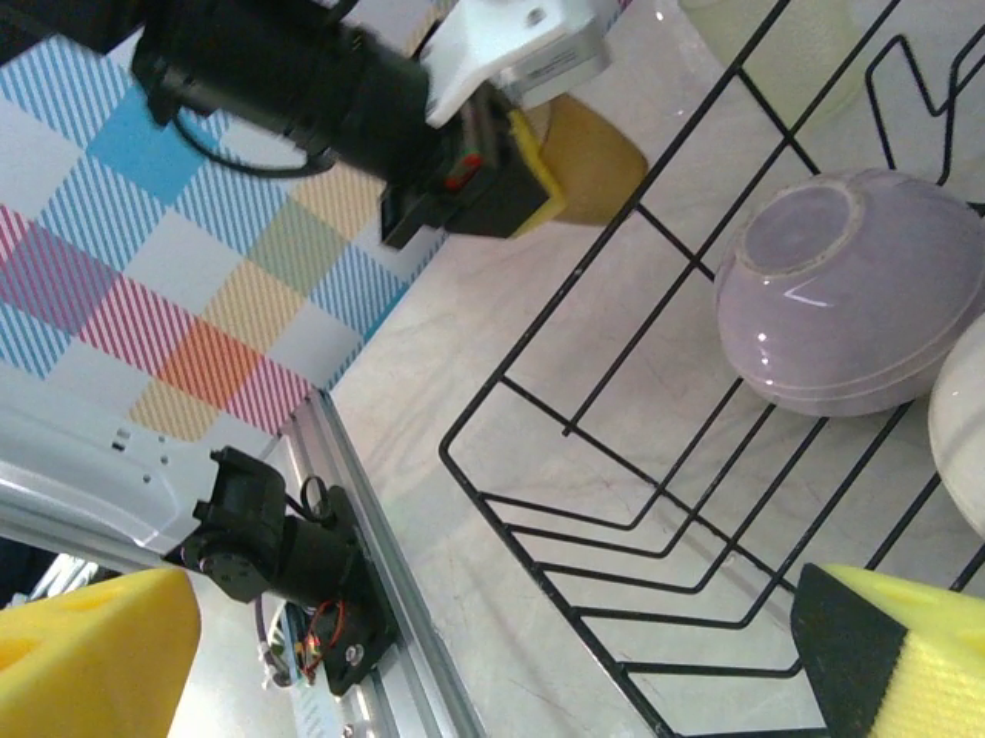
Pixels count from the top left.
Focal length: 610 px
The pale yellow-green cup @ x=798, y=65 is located 39.6 cm from the end effector's fingertips.
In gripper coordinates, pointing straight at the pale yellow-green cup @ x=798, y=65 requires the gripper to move up.
